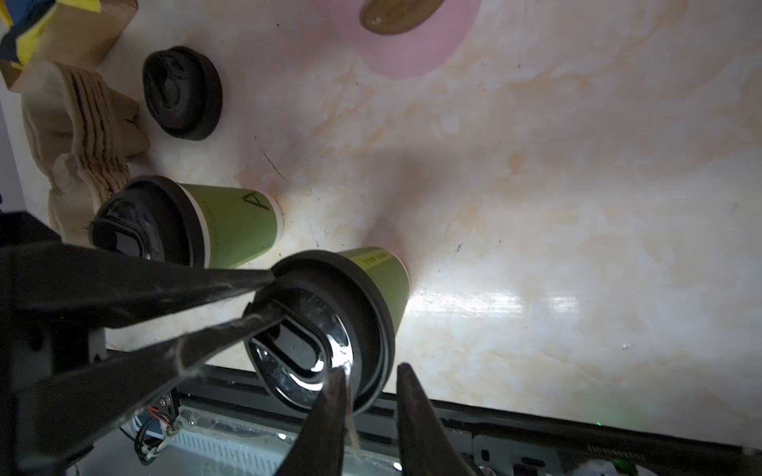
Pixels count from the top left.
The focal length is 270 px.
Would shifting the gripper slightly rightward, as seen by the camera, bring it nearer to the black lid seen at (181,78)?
no
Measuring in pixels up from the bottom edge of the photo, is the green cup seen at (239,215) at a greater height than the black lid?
no
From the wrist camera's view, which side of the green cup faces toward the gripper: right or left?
right
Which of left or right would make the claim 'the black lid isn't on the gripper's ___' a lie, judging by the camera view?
left
